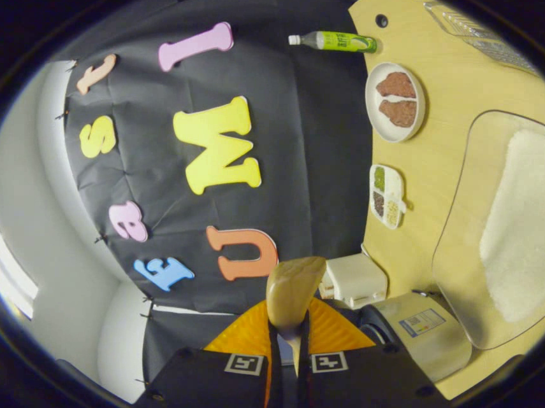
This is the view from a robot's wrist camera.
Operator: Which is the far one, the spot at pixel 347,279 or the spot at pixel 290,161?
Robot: The spot at pixel 290,161.
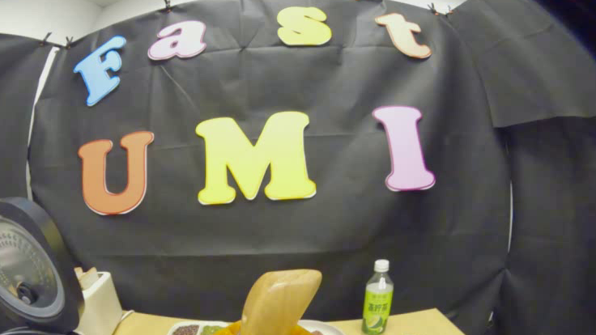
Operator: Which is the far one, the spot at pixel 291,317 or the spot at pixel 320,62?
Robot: The spot at pixel 320,62.
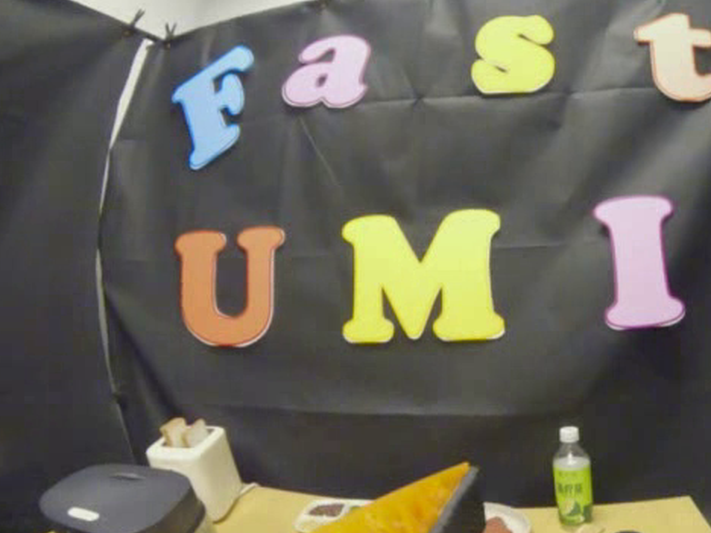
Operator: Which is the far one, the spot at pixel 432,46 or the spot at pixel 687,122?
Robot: The spot at pixel 432,46.
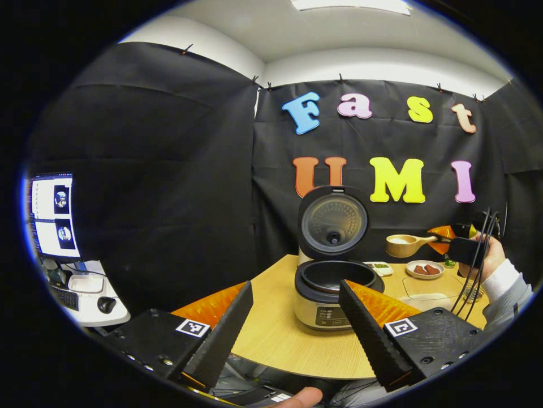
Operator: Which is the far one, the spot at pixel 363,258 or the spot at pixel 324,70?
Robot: The spot at pixel 324,70.
